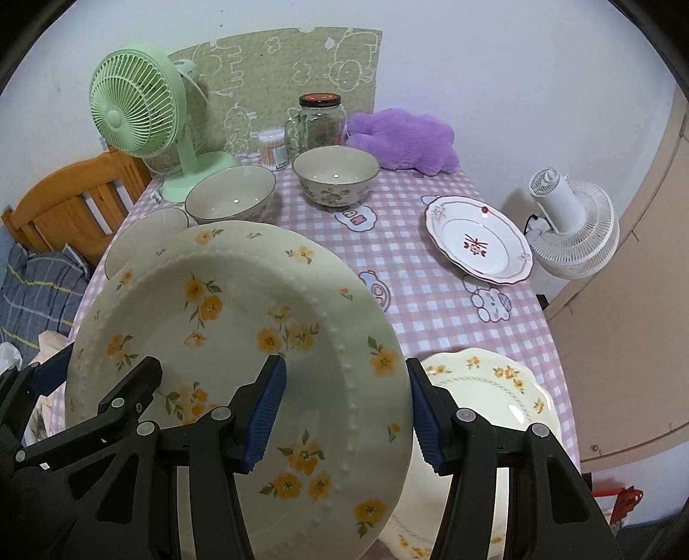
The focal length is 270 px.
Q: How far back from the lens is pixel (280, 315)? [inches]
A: 5.0
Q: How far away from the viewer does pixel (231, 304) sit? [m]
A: 0.136
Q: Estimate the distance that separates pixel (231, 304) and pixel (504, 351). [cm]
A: 28.8
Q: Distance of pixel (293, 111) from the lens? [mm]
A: 442
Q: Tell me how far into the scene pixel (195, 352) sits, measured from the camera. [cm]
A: 13.1
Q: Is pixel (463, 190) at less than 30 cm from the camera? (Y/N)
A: N
